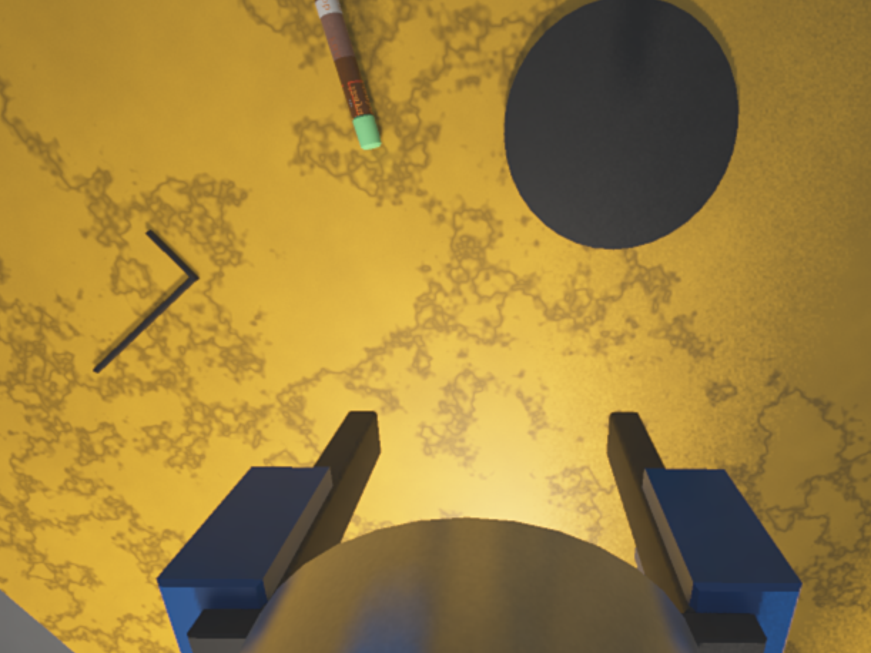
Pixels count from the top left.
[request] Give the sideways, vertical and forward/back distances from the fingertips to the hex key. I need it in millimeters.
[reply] left 169, then up 18, then forward 86
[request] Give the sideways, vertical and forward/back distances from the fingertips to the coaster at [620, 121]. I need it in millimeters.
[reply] right 53, then up 102, then forward 86
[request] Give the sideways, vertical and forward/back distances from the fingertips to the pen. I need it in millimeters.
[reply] left 64, then up 129, then forward 82
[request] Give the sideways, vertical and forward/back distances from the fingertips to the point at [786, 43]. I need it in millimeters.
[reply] right 120, then up 133, then forward 90
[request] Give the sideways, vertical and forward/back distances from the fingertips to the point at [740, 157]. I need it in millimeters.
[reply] right 108, then up 88, then forward 89
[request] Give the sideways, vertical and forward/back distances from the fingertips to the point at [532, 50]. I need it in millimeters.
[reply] right 14, then up 130, then forward 87
